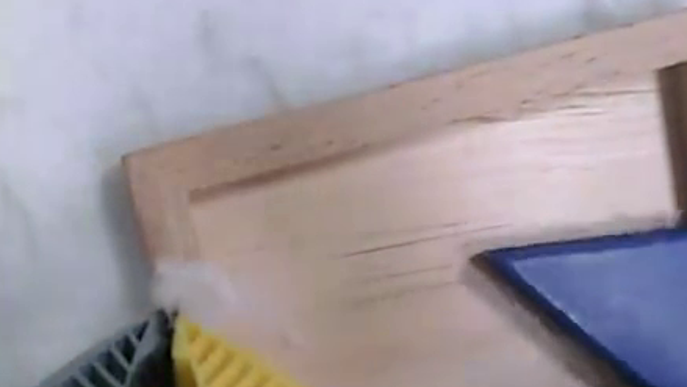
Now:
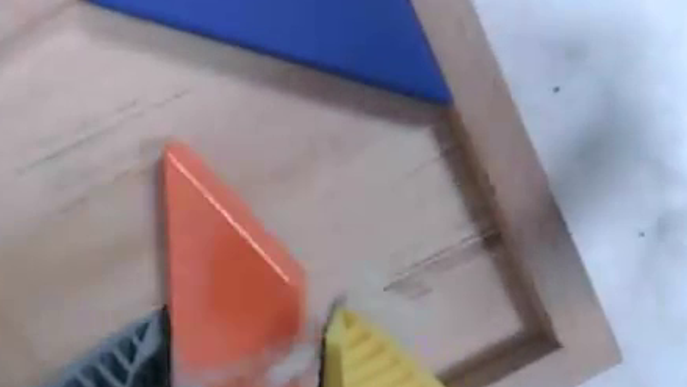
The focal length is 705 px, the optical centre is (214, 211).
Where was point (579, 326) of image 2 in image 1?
out of view
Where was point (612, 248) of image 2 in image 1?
out of view
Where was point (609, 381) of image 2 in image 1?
out of view
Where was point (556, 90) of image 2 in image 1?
out of view
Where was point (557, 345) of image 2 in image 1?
out of view
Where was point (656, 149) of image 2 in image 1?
out of view
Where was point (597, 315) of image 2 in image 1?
out of view
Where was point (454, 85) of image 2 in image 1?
out of view
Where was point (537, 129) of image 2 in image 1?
out of view
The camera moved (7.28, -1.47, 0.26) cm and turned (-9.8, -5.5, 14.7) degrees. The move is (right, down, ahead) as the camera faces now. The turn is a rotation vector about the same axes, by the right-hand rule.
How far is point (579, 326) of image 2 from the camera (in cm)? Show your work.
Same point in image 1: out of view, so can't triangulate
Estimated depth ≈ 13.8 cm
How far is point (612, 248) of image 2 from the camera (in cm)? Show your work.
Same point in image 1: out of view, so can't triangulate
Estimated depth ≈ 14.2 cm
